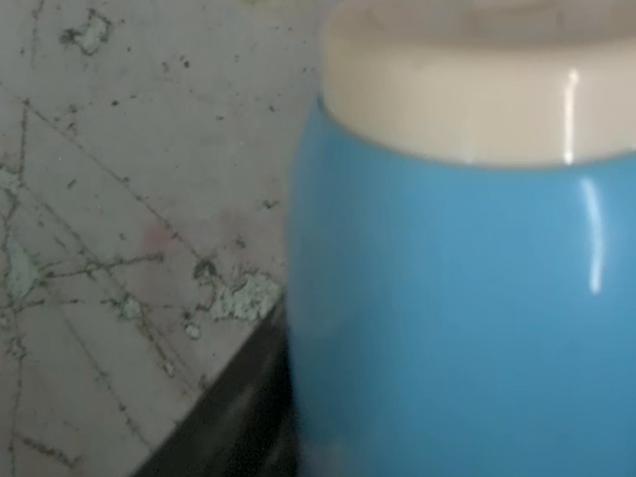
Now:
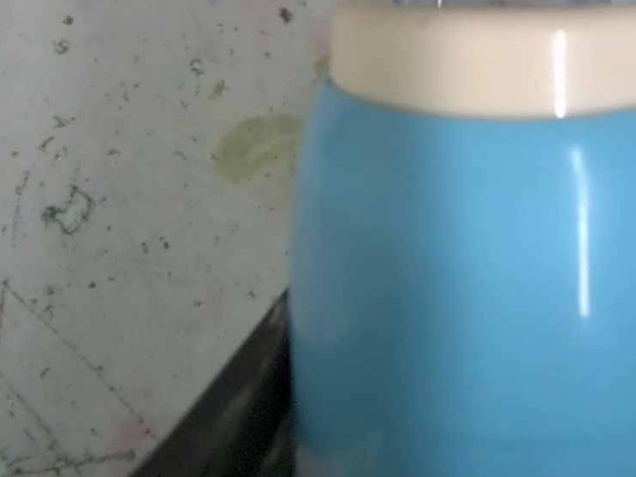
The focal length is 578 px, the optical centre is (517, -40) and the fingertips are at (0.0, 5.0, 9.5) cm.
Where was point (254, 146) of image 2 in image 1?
out of view
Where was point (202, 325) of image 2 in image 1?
[224, 138]
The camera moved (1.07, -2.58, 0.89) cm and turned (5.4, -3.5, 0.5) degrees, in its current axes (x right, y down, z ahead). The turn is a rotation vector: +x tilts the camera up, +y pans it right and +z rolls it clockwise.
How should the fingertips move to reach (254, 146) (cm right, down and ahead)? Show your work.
In image 1: out of view, so can't triangulate
Estimated depth: about 14.2 cm
Right of the camera: about -6.5 cm
Down from the camera: about 4.3 cm
Offset = (right, down, depth) - fingertips = (-6.5, 4.3, 14.2) - (0.0, 5.0, 9.5) = (-6.5, -0.7, 4.7) cm
Between the fingers? no
